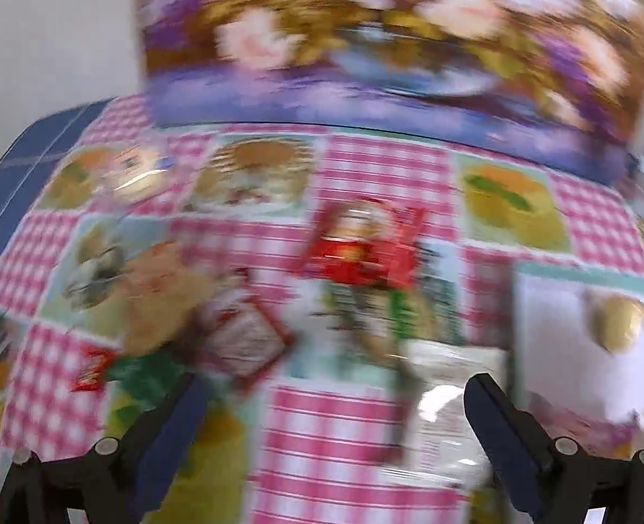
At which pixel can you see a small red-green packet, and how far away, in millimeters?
(118, 370), 180 millimeters

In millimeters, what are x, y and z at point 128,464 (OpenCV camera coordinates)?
(-48, 48, 61)

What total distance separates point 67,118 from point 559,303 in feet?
2.485

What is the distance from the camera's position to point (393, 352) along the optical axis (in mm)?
189

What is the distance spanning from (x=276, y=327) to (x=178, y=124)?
0.311 m

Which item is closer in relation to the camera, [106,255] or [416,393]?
[416,393]

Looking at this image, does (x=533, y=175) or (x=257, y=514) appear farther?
(x=533, y=175)

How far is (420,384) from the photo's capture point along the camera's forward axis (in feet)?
0.551

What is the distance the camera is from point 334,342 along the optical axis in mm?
213

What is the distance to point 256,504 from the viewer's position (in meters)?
0.157

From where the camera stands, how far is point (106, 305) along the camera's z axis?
234 mm

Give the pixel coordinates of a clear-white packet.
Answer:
[450, 412]

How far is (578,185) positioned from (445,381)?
30.4 centimetres

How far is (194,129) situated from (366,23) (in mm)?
226

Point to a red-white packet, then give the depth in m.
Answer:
(247,334), 0.192 m

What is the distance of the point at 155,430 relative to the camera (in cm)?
7.4

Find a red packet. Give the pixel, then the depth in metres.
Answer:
[362, 246], 0.212 metres

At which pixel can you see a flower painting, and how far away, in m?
[388,17], 0.252 m

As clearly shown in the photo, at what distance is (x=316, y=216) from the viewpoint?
10.68 inches

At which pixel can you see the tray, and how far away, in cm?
(606, 286), 20.5 cm

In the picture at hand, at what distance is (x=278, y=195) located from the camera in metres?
0.286

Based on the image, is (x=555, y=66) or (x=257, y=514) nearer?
(x=257, y=514)

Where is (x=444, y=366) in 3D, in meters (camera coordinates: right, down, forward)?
(0.070, 0.059, 0.176)
